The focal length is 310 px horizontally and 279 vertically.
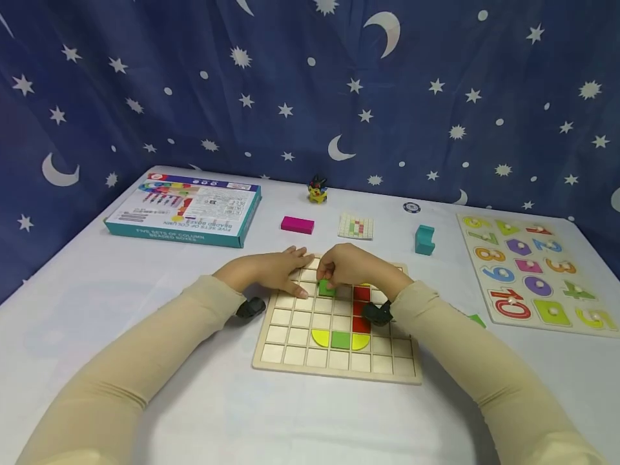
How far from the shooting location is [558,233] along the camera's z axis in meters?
0.646

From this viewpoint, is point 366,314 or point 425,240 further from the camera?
point 425,240

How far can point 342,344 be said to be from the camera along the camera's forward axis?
424 mm

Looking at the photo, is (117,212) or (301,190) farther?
(301,190)

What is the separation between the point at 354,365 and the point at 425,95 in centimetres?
52.1

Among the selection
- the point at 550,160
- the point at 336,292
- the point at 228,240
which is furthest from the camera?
the point at 550,160

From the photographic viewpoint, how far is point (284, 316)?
0.455 metres

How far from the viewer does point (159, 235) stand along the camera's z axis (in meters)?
0.554

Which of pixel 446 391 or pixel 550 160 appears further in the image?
pixel 550 160

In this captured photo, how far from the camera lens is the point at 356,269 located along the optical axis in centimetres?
41.0

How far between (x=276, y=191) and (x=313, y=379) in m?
0.443

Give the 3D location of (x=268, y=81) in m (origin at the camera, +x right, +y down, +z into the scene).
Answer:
(-0.071, -0.292, 0.545)

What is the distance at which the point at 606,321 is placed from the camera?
475 millimetres

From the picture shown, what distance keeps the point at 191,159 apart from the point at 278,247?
0.320 m

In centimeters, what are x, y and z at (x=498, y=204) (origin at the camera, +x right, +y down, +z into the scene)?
(45.8, -7.7, 71.2)

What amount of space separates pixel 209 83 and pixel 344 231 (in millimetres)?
380

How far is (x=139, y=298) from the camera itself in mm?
458

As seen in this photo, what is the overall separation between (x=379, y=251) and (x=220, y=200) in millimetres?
318

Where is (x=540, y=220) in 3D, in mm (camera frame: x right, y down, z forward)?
(537, -30, 675)

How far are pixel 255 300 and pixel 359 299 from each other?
0.159m

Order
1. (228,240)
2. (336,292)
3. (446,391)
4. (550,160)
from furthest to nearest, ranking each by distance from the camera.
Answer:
(550,160), (228,240), (336,292), (446,391)

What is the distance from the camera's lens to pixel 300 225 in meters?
0.601

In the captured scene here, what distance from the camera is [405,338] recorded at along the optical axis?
43.3 cm
